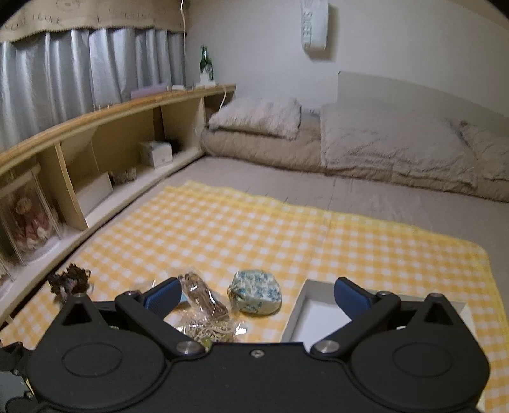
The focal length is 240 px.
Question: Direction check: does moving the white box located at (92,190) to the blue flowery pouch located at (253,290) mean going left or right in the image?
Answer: right

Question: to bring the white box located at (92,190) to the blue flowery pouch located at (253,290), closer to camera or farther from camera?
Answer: closer

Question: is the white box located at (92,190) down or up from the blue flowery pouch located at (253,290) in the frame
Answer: up

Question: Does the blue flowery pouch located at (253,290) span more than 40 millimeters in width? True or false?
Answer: true

